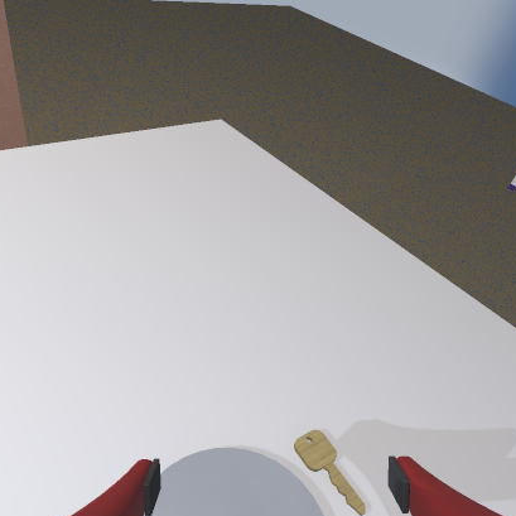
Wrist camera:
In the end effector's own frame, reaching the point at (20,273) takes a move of 180 mm left, 63 mm up and 164 mm forward.
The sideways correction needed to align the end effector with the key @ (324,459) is 34 mm right.
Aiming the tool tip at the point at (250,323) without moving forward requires 10 mm left and 25 mm up.
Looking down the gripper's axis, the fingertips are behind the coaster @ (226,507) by 46 mm.
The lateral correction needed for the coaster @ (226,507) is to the left.
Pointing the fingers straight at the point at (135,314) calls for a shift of 93 mm left and 34 mm up.
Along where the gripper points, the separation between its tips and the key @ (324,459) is 79 mm.
